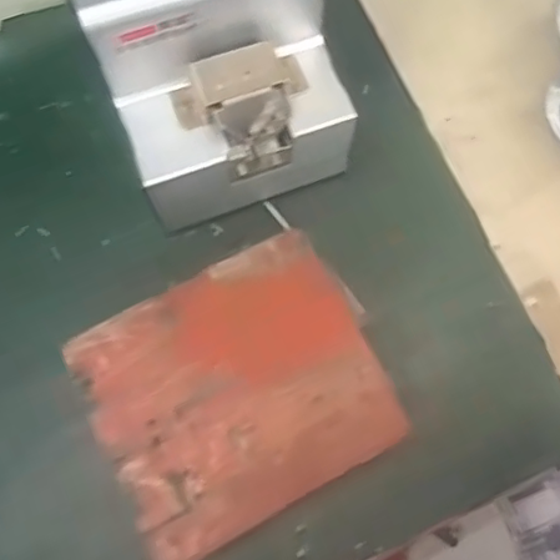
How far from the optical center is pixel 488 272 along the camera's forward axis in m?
0.435

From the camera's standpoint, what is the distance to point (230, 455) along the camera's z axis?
36.9 centimetres

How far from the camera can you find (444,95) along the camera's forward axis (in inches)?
18.61

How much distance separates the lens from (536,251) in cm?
43.3

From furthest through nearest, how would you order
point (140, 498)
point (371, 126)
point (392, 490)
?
point (371, 126) → point (392, 490) → point (140, 498)

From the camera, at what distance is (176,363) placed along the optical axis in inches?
15.16

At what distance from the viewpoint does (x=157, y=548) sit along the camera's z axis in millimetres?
356

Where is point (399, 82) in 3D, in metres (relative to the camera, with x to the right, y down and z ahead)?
(0.083, -0.137, 0.467)

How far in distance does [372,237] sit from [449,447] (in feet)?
0.443

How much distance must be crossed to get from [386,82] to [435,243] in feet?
0.390

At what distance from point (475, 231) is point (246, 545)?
0.750 feet

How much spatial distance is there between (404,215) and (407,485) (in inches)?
6.44

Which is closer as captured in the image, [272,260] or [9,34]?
[272,260]

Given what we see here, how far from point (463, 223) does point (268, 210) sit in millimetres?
126

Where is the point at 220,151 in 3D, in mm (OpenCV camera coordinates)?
(-32, -70, 375)

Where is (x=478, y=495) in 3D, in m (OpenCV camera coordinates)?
(0.115, 0.124, 0.407)

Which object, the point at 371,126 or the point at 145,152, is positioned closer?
the point at 145,152

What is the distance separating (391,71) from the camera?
470 mm

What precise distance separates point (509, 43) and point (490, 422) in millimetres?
270

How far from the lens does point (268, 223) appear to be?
1.451ft

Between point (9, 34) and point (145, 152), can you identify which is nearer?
point (145, 152)

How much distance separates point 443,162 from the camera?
0.451 m

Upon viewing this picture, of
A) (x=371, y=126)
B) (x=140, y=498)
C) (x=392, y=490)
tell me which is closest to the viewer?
(x=140, y=498)
